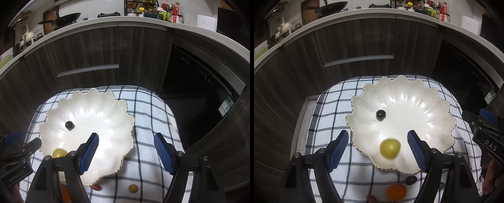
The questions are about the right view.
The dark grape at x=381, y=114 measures 0.029 m across.
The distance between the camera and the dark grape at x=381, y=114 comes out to 0.260 m.
